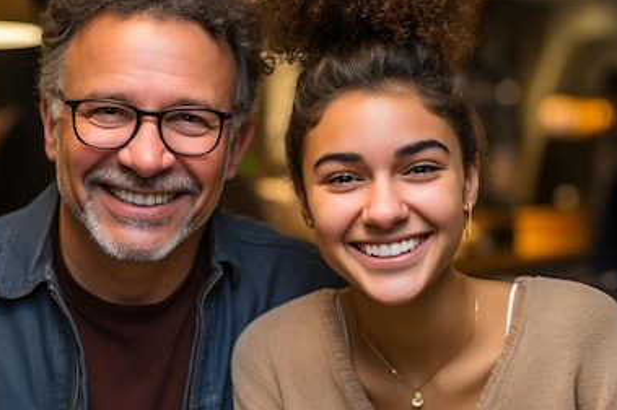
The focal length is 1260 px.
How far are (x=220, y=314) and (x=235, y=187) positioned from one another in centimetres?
157

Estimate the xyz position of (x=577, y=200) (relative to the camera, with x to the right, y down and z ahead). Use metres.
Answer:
(2.12, -0.03, 10.00)

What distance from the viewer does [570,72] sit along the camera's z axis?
10.9 m

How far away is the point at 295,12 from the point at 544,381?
619 mm

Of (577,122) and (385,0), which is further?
(577,122)

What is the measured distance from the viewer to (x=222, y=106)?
1.89 metres

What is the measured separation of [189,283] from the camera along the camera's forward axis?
6.63 ft

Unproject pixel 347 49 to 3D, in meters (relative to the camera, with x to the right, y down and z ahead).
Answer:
(0.05, -0.21, 1.73)

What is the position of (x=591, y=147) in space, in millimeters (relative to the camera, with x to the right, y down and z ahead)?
(2263, -461, 10117)

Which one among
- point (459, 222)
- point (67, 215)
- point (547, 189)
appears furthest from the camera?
point (547, 189)

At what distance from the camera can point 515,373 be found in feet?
5.51

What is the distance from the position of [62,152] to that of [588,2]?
9597 millimetres

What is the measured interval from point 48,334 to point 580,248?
6600 millimetres

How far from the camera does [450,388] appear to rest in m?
1.74

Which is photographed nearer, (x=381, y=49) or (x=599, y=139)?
(x=381, y=49)

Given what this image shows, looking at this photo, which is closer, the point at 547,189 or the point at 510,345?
the point at 510,345

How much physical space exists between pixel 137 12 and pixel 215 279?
1.43 feet

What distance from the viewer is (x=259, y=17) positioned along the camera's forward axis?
6.31ft

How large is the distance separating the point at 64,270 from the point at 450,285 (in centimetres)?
63

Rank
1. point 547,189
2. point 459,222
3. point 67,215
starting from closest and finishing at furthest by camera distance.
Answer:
point 459,222
point 67,215
point 547,189

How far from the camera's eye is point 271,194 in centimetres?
439

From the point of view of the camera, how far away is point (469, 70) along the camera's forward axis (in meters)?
1.86

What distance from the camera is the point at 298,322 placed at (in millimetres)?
1864
